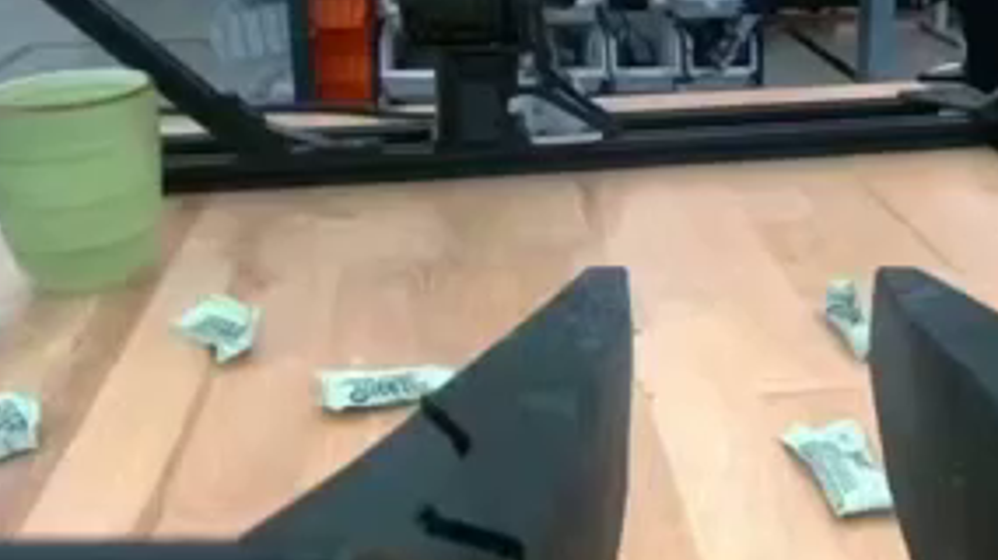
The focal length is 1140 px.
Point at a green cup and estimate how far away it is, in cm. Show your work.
Pixel: (64, 127)
Endpoints: (40, 75), (40, 288)
Apparent size = 288 − 75 = 213 px
Physical size ≈ 11.1 cm
Depth = focal length × physical size / apparent size = 1140 × 11.1 / 213 = 59.4 cm
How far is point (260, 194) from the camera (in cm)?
72.4
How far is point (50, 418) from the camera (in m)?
0.467
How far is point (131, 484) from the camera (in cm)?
42.1
